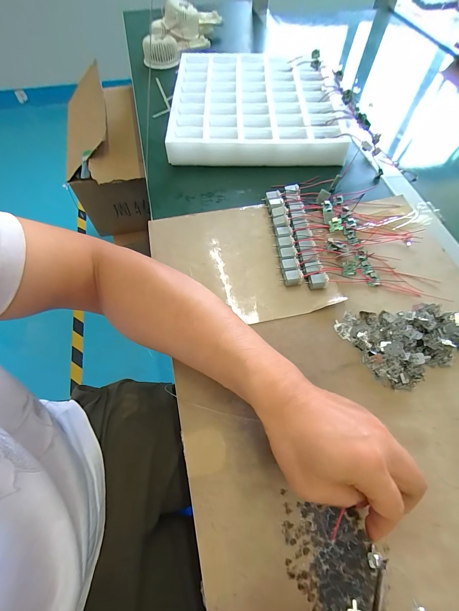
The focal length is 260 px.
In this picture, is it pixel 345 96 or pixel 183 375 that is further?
pixel 345 96

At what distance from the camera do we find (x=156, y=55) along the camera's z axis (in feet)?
2.25

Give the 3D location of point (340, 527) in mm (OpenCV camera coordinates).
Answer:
(100, 202, 219)

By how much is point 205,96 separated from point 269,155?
0.20 m

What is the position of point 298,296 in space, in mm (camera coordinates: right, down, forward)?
(93, -10, 353)

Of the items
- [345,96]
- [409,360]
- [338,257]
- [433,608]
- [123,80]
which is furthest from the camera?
[123,80]

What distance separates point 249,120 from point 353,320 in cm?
40.1

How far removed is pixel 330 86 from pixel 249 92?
0.524 ft

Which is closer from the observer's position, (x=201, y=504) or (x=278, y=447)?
(x=278, y=447)

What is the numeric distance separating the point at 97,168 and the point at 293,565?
1018 millimetres

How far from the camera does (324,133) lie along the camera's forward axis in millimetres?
485

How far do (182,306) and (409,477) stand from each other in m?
0.23

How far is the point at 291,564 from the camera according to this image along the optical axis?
207 mm

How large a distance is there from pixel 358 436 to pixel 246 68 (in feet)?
2.30

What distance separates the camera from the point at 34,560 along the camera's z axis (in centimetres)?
22.4

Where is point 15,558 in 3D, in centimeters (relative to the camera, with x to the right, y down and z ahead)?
(-18.2, 21.6, 21.0)

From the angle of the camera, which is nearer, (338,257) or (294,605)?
(294,605)

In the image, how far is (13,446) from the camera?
223mm

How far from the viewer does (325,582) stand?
0.20 meters

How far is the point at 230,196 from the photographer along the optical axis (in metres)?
0.45

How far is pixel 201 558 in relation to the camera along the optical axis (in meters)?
0.21

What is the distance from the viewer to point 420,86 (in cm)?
110.7

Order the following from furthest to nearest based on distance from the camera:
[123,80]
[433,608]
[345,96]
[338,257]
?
[123,80] > [345,96] > [338,257] > [433,608]
